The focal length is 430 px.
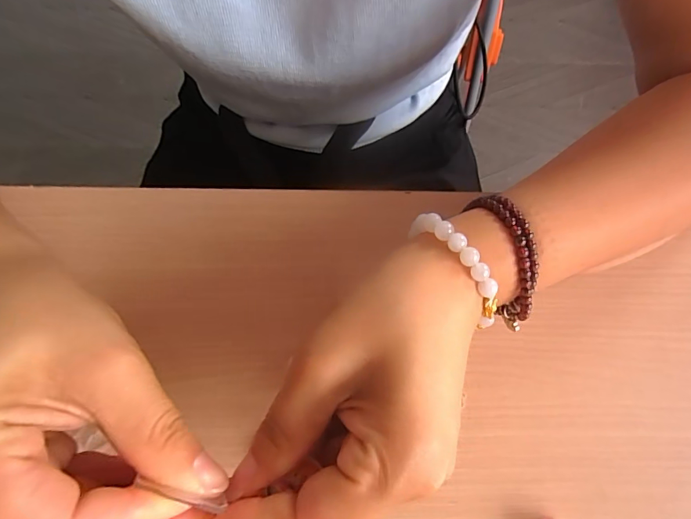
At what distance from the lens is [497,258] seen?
16.3 cm

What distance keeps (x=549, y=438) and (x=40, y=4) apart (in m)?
1.553

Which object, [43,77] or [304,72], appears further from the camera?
[43,77]

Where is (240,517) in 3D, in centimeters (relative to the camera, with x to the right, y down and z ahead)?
(-3.2, 8.1, 13.7)

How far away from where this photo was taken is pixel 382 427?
12.7 cm

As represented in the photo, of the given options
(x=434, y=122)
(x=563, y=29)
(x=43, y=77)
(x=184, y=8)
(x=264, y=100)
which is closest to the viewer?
(x=184, y=8)

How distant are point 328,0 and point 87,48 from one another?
1319 mm

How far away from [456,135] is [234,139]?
0.850 ft

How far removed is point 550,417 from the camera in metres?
0.204

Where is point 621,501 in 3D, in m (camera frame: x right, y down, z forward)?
(0.130, 0.114, 0.188)

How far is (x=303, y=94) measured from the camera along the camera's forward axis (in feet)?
1.019

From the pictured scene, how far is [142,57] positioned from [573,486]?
154.3 centimetres

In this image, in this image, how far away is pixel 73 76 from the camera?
1212mm

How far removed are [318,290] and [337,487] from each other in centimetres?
12.2

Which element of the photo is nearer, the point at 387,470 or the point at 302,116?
the point at 387,470

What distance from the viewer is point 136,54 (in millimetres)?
1355

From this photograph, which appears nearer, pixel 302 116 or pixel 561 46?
pixel 302 116

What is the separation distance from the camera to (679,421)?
0.196 m

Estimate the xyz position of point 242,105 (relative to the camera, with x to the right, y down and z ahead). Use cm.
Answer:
(-8.4, -12.9, 37.1)

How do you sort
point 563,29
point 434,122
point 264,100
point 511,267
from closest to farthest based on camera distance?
1. point 511,267
2. point 264,100
3. point 434,122
4. point 563,29

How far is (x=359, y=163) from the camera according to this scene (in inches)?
17.39

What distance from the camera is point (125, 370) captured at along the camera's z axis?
0.474ft

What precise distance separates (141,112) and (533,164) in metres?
1.122
